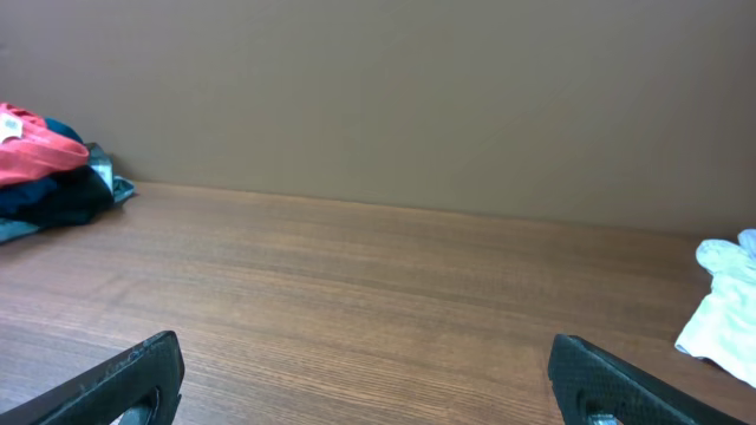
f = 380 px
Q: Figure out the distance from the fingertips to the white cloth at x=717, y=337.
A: 43.1 cm
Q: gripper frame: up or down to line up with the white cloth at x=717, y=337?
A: down
